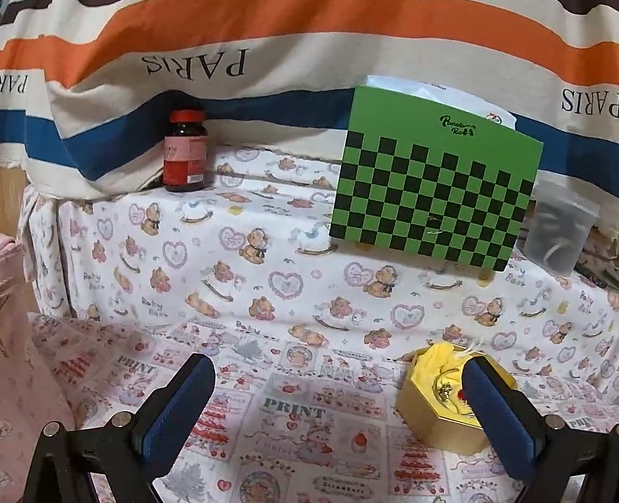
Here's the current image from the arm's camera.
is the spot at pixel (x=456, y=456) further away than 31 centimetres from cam no
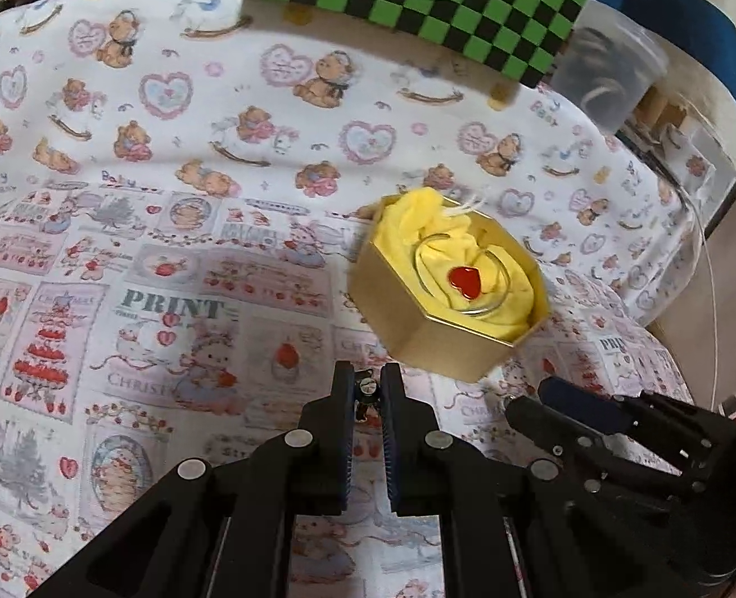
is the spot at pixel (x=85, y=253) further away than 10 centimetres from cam yes
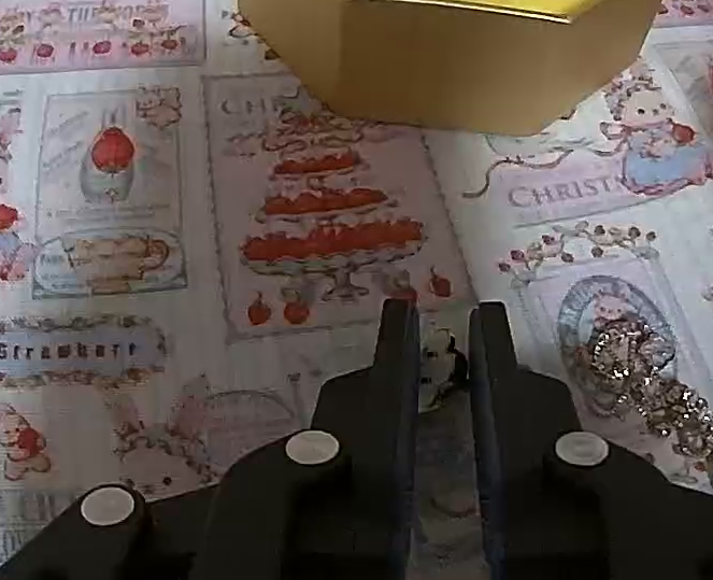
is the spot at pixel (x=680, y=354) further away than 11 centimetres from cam yes
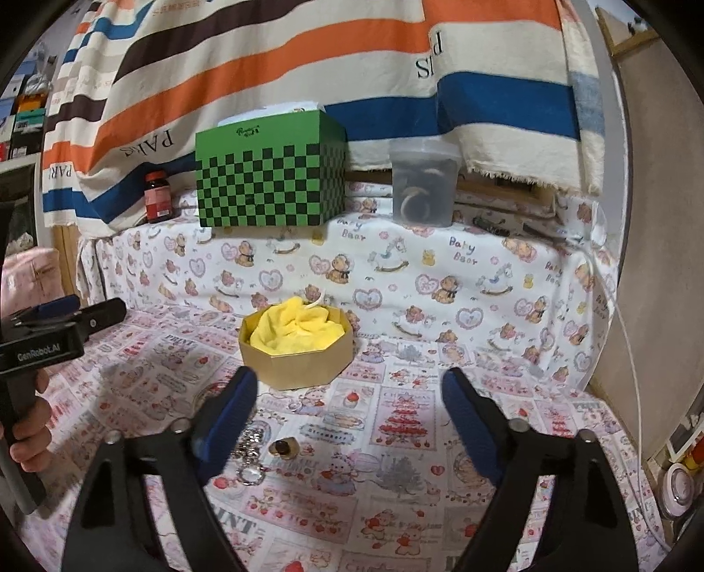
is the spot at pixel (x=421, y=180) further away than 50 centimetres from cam no
